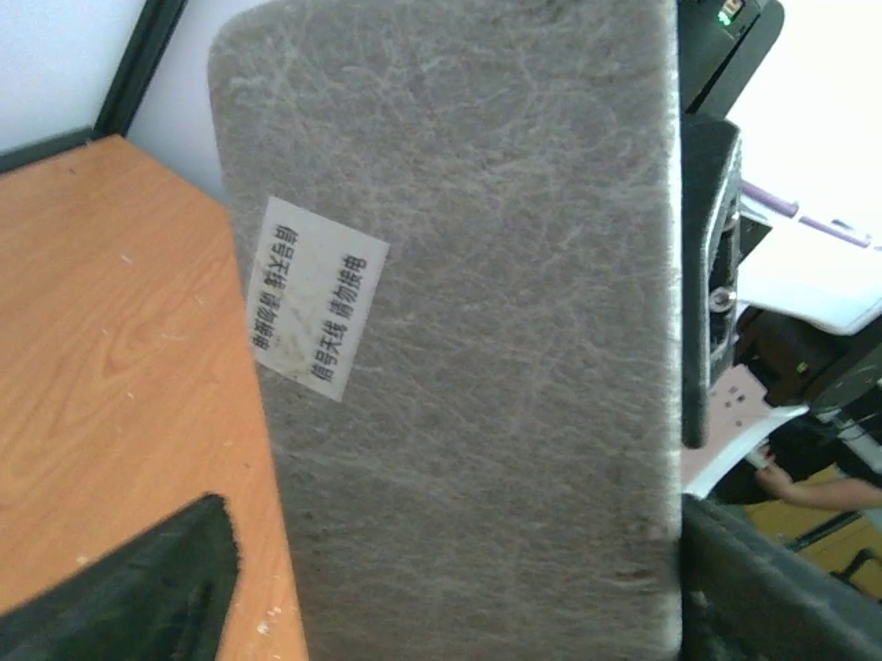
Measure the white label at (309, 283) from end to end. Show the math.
Physical span ~ 2.2 cm
Opposite edges: (282, 374), (329, 221)
Apparent span = sqrt((329 - 282)**2 + (374 - 221)**2) = 160 px
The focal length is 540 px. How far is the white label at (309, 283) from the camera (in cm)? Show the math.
Distance = focal length * physical span / apparent span = 540 * 2.2 / 160 = 7.4 cm
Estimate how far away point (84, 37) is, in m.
0.57
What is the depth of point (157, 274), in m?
0.55
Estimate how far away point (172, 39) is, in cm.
67.5
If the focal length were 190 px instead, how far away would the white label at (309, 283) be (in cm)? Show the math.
Distance = focal length * physical span / apparent span = 190 * 2.2 / 160 = 2.6 cm
